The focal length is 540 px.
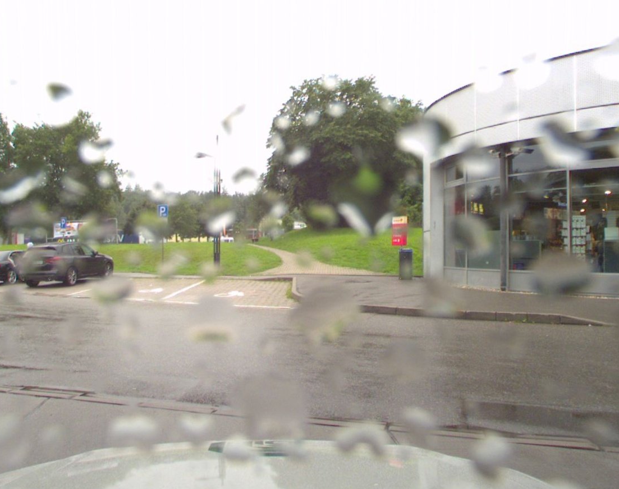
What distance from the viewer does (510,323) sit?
989 cm

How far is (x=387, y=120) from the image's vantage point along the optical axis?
4355cm

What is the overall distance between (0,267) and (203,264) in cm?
904

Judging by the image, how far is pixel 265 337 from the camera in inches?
329

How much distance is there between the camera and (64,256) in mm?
19208

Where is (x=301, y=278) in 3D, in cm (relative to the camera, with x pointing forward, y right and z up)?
(1831, -38, -112)

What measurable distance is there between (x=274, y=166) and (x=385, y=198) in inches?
367

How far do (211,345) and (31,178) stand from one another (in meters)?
46.7

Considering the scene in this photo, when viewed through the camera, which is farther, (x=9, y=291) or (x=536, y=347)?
(x=9, y=291)

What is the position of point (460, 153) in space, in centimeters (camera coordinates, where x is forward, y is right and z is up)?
(1587, 413, 252)

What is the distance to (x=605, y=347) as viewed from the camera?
7917 millimetres

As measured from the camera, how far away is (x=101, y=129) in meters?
53.4

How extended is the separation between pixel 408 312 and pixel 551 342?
122 inches

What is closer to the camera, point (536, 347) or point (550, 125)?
point (536, 347)

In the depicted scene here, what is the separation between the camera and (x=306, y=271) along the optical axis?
21670 mm

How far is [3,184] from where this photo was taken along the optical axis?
48772mm

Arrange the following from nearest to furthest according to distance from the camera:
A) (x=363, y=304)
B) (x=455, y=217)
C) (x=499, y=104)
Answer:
1. (x=363, y=304)
2. (x=499, y=104)
3. (x=455, y=217)

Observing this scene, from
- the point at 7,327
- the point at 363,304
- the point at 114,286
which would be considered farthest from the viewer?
the point at 114,286

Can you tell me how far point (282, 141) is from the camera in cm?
4331

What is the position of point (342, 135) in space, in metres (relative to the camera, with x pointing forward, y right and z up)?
(42.01, 2.24, 8.24)

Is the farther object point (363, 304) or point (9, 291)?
point (9, 291)

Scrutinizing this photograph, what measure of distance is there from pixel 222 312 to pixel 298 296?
8.23ft

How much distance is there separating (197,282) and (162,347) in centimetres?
1206
